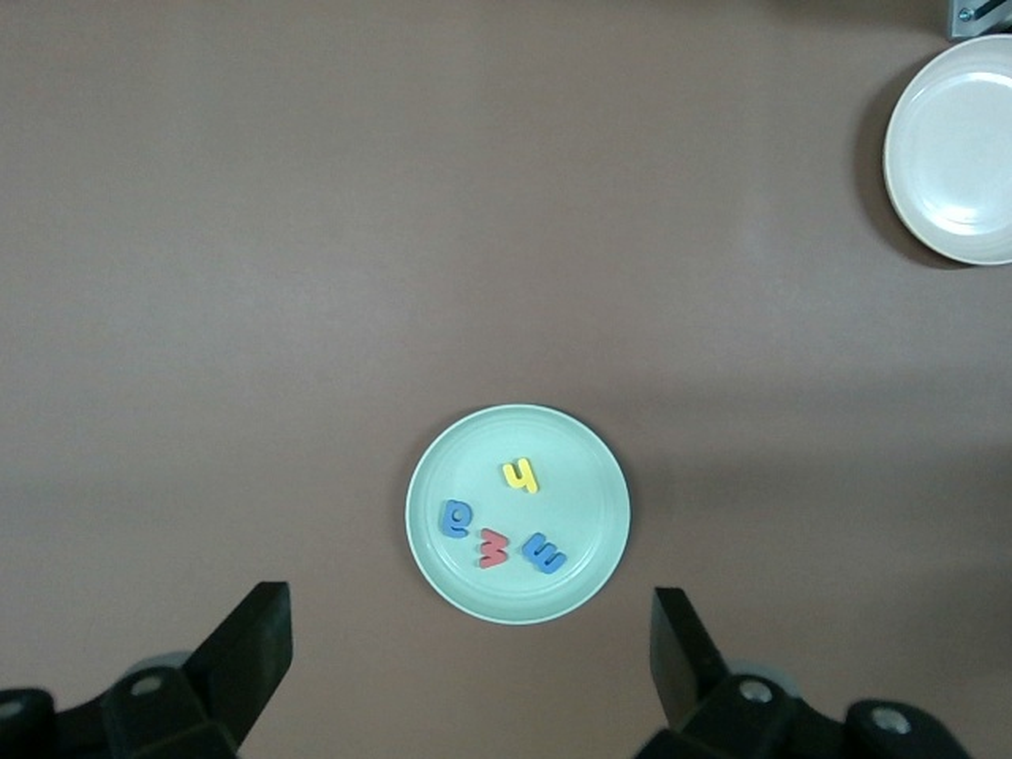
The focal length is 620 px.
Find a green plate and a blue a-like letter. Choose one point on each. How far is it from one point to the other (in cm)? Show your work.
Green plate: at (560, 517), depth ≈ 56.8 cm
Blue a-like letter: at (543, 552), depth ≈ 56.2 cm
Difference in the image plane ≈ 3.5 cm
Depth difference = 56.8 − 56.2 = 0.6 cm
Total distance = √(difference in the image plane² + depth difference²) = √(3.5² + 0.6²) = 3.6 cm
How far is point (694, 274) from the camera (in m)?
0.565
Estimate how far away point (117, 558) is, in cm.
56.2
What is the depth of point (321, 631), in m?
0.572
